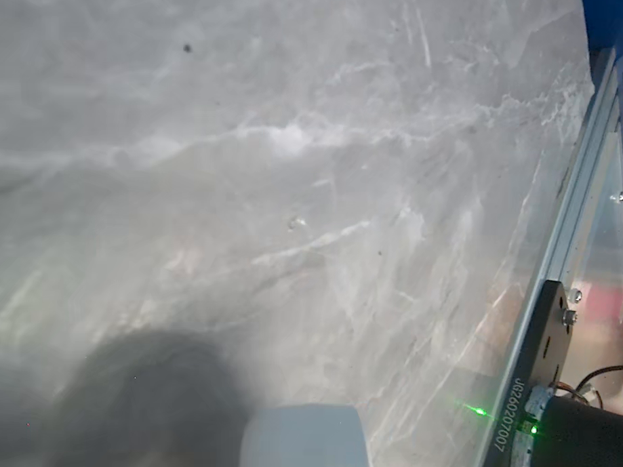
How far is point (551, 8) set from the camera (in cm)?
27.6

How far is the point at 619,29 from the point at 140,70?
430mm

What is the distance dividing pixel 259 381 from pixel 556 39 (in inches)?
10.86

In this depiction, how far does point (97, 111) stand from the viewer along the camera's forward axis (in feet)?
0.30

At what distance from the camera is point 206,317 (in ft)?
0.37

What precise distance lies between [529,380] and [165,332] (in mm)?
253

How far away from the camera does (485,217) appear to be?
0.761ft

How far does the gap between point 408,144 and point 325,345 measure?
7.7 centimetres

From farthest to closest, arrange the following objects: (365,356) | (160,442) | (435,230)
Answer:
(435,230) → (365,356) → (160,442)

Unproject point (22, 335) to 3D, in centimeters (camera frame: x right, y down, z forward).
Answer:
(-5.3, 1.8, 8.2)

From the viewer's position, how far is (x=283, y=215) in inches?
5.07

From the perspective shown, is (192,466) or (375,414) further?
(375,414)

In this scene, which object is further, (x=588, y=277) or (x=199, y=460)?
(x=588, y=277)

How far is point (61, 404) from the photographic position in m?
0.09

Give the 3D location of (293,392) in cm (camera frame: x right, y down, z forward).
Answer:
(-0.5, 4.6, 13.7)

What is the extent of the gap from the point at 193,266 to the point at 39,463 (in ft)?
0.16

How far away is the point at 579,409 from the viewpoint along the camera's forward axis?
0.866 feet

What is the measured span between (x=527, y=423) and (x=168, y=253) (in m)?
0.25

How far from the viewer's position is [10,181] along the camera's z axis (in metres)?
0.08

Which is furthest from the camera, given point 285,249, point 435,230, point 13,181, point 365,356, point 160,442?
point 435,230

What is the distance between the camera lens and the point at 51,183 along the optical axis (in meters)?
0.09

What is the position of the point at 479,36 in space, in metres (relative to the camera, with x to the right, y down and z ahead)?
(0.075, -0.081, 0.210)
